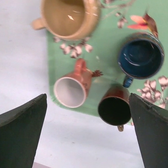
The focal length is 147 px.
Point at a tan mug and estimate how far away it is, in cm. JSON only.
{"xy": [68, 10], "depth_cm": 30.6}
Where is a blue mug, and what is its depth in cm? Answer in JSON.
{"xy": [141, 57], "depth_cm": 31.2}
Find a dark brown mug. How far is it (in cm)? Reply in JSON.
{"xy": [114, 108], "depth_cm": 32.4}
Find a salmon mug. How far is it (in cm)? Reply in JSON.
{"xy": [71, 89], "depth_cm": 32.8}
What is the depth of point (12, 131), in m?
0.083
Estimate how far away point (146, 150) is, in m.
0.107
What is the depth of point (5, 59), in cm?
42.9
